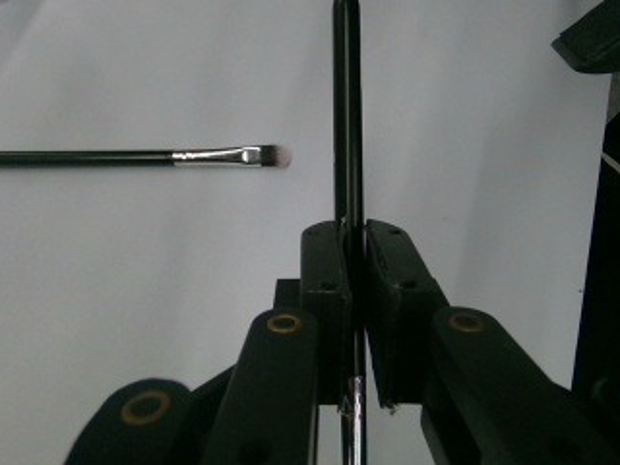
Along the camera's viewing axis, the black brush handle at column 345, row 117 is 9 centimeters out.
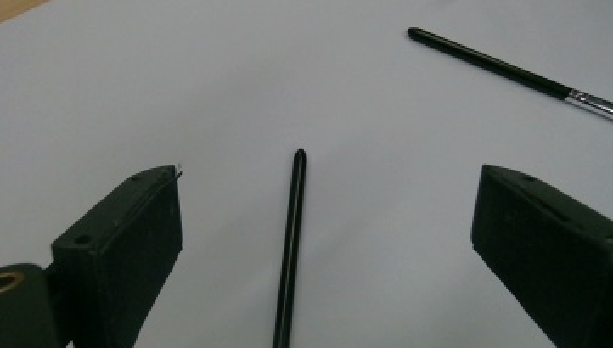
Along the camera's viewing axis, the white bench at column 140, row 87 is 23 centimeters out.
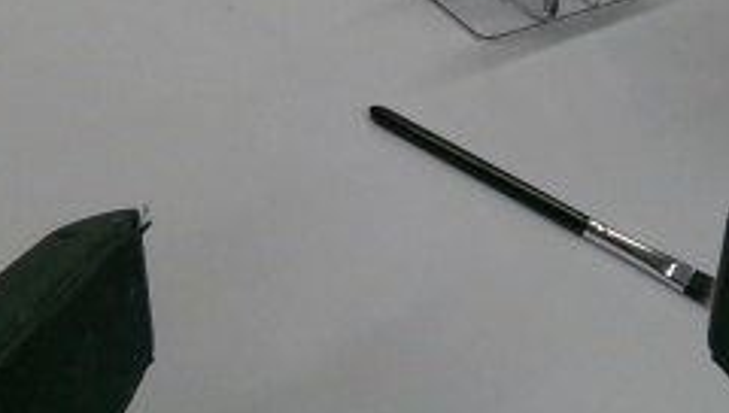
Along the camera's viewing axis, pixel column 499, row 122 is 29 centimeters out.
